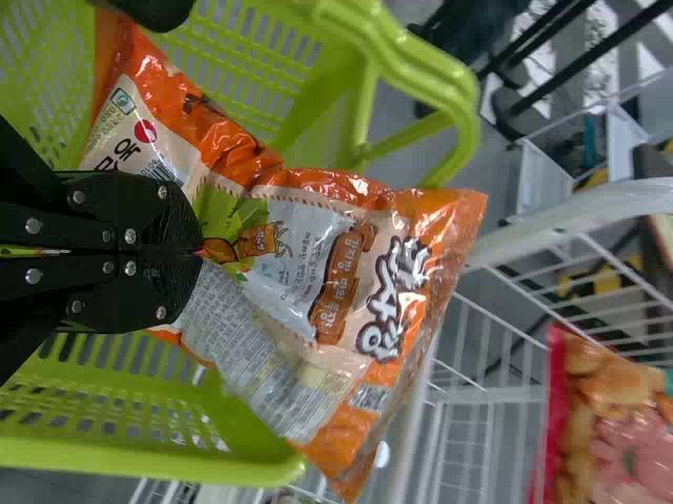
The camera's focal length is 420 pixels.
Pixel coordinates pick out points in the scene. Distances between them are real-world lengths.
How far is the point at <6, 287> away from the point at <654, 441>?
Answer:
approx. 35.8 centimeters
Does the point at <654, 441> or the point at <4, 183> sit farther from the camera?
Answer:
the point at <654, 441>
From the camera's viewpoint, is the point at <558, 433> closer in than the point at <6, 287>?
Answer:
no
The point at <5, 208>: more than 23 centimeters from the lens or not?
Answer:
no
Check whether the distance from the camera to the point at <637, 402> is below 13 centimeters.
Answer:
no
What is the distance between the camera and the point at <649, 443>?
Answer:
approx. 27.5 centimeters
